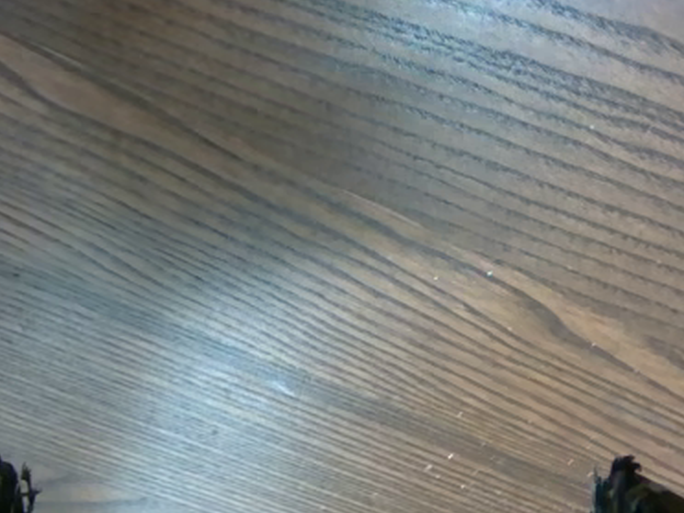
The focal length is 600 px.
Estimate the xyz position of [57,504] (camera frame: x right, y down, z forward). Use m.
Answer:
(-0.126, 0.110, 0.254)

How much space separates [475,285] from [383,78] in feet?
0.27

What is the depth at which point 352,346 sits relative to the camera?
22.7 cm

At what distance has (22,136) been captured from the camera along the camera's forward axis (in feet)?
0.61

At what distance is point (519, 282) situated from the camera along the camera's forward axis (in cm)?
21.9

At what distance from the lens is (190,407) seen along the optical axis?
0.23 meters

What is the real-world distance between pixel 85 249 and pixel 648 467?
0.822ft

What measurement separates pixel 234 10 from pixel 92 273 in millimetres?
101

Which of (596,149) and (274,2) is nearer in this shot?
(274,2)

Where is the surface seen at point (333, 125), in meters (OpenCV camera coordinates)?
(-0.003, -0.041, 0.191)

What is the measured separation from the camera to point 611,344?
0.23 metres

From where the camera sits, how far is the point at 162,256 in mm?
206

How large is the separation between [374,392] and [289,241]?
0.07 m

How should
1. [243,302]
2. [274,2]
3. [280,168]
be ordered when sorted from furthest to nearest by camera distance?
1. [243,302]
2. [280,168]
3. [274,2]

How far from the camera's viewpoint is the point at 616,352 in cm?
23.5

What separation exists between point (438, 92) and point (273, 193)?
6.2cm

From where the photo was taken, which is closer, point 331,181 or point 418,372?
point 331,181

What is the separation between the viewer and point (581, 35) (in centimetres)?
18.5

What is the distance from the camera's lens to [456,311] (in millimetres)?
223

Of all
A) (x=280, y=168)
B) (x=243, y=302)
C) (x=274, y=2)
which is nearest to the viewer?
(x=274, y=2)

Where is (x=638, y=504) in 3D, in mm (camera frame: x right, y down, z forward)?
(44, 36, 87)

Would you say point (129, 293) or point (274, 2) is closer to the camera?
point (274, 2)

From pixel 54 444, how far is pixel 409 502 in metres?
0.15
